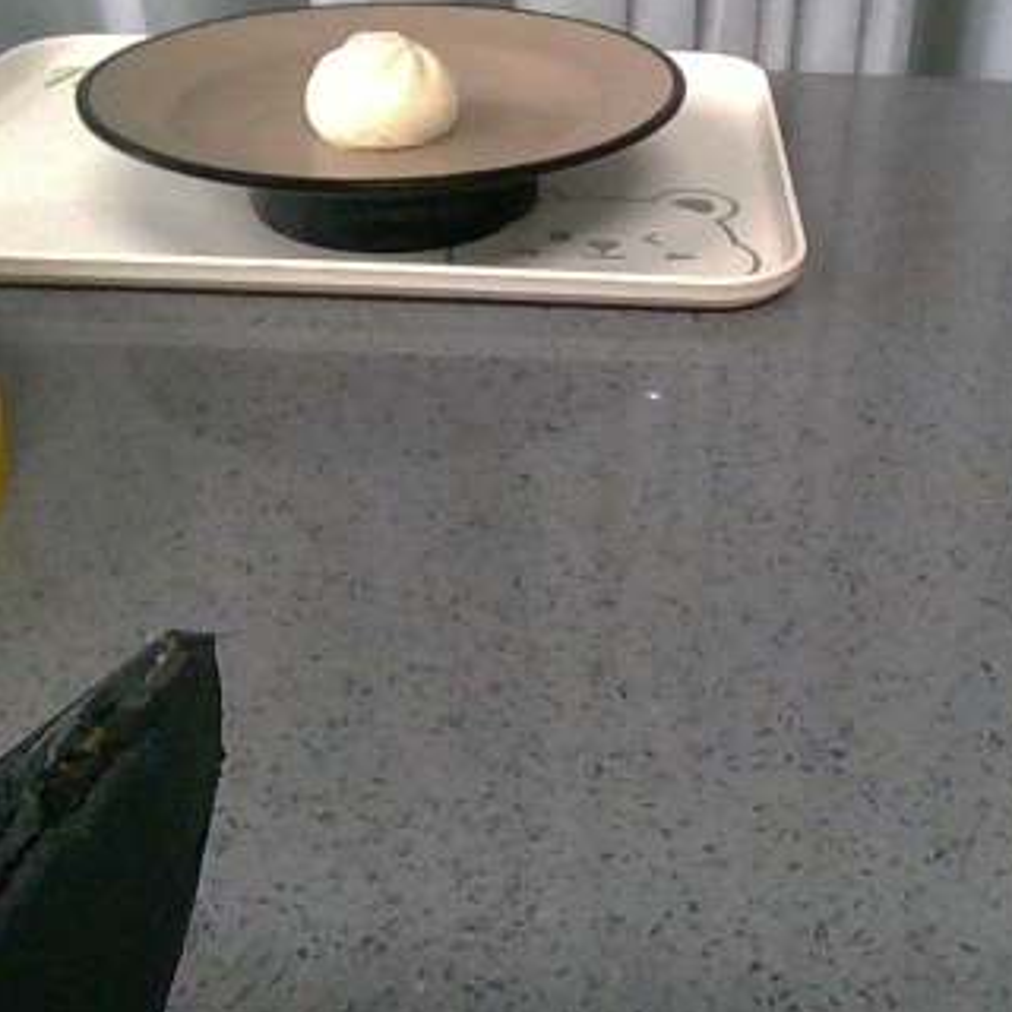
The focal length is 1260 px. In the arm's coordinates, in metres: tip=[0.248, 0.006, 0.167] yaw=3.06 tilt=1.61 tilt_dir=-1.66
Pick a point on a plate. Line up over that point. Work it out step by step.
Plate: at (573, 96)
Going straight down, the gripper lands: below the picture
Offset right in the picture ≈ -0.021 m
Offset up in the picture ≈ 0.437 m
Picture right, in the arm's axes = (cos(yaw), sin(yaw)) = (cos(3.06), sin(3.06)) = (-0.997, 0.082)
Picture up, in the arm's axes = (-sin(yaw), cos(yaw)) = (-0.082, -0.997)
Move = offset right * picture right + offset up * picture up = -0.021 * (-0.997, 0.082) + 0.437 * (-0.082, -0.997) = (-0.015, -0.437) m
Target = tip + move = (0.248, 0.006) + (-0.015, -0.437) = (0.233, -0.431) m
Distance to move = sqrt((-0.015)^2 + (-0.437)^2) = 0.437 m
Lined up already (within 0.02 m)? 0.437 >= 0.02, so no
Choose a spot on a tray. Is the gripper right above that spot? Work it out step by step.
Tray: at (665, 248)
Going straight down, the gripper lands: below the picture
Offset right in the picture ≈ 0.014 m
Offset up in the picture ≈ 0.359 m
Picture right, in the arm's axes = (cos(yaw), sin(yaw)) = (cos(3.06), sin(3.06)) = (-0.997, 0.082)
Picture up, in the arm's axes = (-sin(yaw), cos(yaw)) = (-0.082, -0.997)
Move = offset right * picture right + offset up * picture up = 0.014 * (-0.997, 0.082) + 0.359 * (-0.082, -0.997) = (-0.043, -0.357) m
Target = tip + move = (0.248, 0.006) + (-0.043, -0.357) = (0.205, -0.351) m
Distance to move = sqrt((-0.043)^2 + (-0.357)^2) = 0.360 m
Lined up (within 0.02 m)? 0.360 >= 0.02, so no
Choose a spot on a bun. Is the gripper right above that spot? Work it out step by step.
Bun: at (384, 90)
Going straight down, the gripper lands: below the picture
Offset right in the picture ≈ -0.090 m
Offset up in the picture ≈ 0.385 m
Picture right, in the arm's axes = (cos(yaw), sin(yaw)) = (cos(3.06), sin(3.06)) = (-0.997, 0.082)
Picture up, in the arm's axes = (-sin(yaw), cos(yaw)) = (-0.082, -0.997)
Move = offset right * picture right + offset up * picture up = -0.090 * (-0.997, 0.082) + 0.385 * (-0.082, -0.997) = (0.058, -0.391) m
Target = tip + move = (0.248, 0.006) + (0.058, -0.391) = (0.306, -0.385) m
Distance to move = sqrt(0.058^2 + (-0.391)^2) = 0.395 m
Lined up (within 0.02 m)? 0.395 >= 0.02, so no
